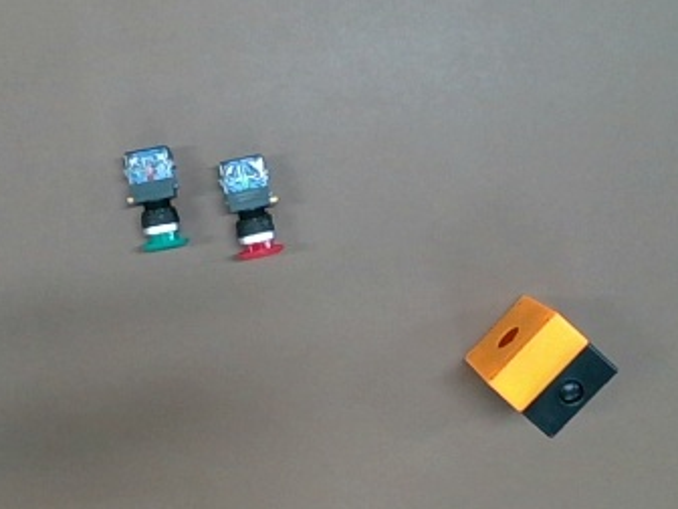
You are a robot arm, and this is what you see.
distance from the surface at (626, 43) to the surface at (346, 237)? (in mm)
The direct distance between the surface at (626, 43) and the surface at (346, 237) works out to 263 millimeters.

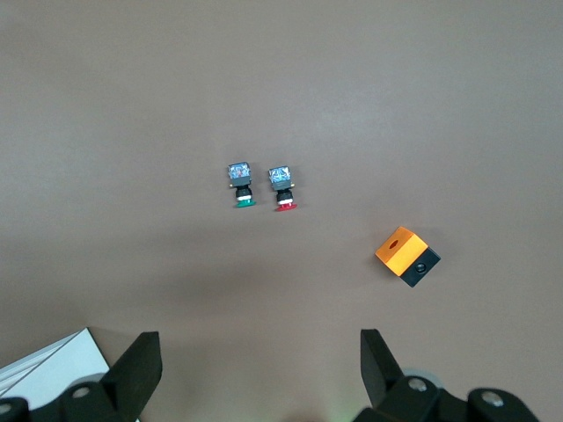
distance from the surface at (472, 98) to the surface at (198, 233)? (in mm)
The direct distance between the surface at (472, 98) and the surface at (198, 233) works out to 560 millimeters.

